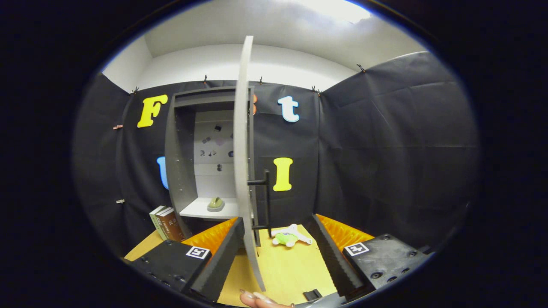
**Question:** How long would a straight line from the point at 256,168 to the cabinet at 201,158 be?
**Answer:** 47.5 centimetres

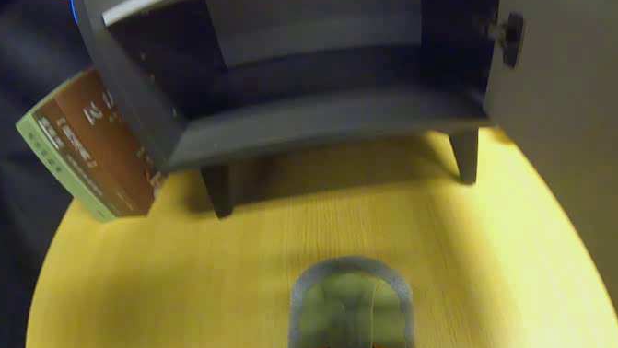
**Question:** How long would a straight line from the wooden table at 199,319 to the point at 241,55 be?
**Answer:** 49.2 centimetres

